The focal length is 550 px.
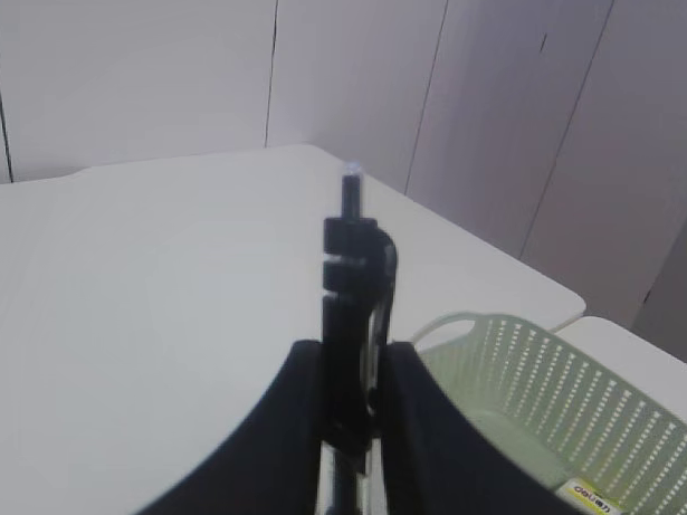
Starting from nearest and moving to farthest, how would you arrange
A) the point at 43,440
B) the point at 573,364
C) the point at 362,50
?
the point at 43,440
the point at 573,364
the point at 362,50

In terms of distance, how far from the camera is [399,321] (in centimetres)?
58.3

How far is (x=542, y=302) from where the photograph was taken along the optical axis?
2.151 feet

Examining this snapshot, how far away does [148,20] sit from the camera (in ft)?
2.486

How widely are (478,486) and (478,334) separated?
39.8 centimetres

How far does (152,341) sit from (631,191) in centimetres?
139.7

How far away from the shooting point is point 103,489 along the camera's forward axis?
0.373 meters

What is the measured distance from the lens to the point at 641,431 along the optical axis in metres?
0.394

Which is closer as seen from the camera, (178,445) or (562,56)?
(178,445)

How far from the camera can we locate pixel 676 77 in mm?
1355

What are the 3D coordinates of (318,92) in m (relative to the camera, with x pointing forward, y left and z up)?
(0.997, 0.045, 0.303)

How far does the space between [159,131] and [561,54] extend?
3.436 feet

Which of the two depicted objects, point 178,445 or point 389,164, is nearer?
point 178,445

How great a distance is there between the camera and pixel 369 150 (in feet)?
3.765

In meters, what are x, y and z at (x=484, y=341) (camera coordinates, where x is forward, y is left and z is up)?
(0.459, -0.117, -0.069)

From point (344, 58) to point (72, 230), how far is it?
57.6 centimetres

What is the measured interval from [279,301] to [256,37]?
49.3 centimetres

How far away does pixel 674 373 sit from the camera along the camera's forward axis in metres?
0.569

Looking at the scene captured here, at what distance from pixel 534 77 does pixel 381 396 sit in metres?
1.422

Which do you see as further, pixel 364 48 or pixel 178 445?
pixel 364 48

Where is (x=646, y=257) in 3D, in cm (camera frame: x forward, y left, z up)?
(151.4, -82.5, 0.1)

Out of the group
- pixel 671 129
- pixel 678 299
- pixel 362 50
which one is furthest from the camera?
pixel 678 299

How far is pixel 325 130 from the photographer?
1051mm
